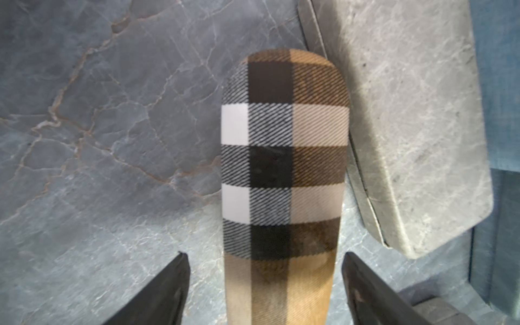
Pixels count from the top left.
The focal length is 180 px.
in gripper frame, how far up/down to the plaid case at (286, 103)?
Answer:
2.9 in up.
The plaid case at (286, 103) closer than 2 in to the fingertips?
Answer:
No.
